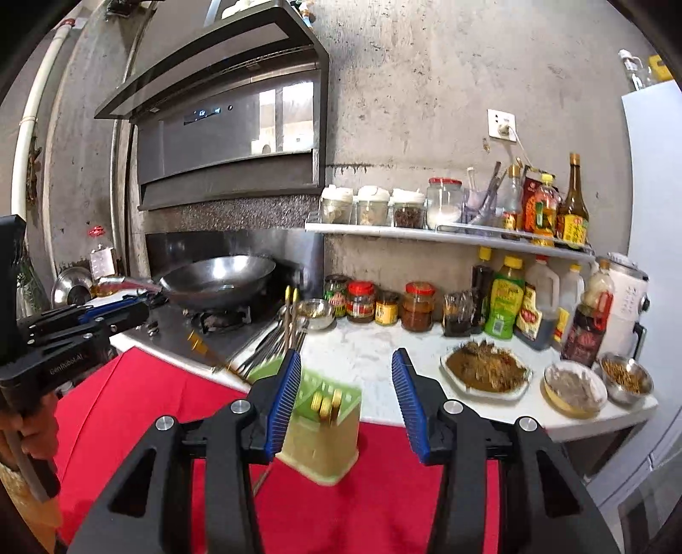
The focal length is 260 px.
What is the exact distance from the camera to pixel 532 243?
524 millimetres

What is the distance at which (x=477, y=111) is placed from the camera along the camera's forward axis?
53.8 centimetres

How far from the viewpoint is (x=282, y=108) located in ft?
2.013

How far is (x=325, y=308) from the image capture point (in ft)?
2.430

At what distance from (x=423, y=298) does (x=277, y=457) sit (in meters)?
0.524

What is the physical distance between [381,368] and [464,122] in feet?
2.260

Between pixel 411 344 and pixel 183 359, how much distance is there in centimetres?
57.6

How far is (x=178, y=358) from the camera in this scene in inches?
20.93

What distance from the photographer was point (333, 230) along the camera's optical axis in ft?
2.065

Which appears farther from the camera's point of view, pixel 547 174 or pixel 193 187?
pixel 193 187

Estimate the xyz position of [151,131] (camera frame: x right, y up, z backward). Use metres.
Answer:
(-0.811, 0.677, -0.727)

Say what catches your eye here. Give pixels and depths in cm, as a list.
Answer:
- green holder (318, 443): 26.3 cm

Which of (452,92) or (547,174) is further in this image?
(452,92)

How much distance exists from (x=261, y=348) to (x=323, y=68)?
2.586ft

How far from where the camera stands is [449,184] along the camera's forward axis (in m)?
0.550

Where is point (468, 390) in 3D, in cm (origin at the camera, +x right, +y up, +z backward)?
(23.8, -18.9, -43.9)

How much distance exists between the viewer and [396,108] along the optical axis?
598 mm

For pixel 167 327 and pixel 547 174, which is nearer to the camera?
pixel 547 174
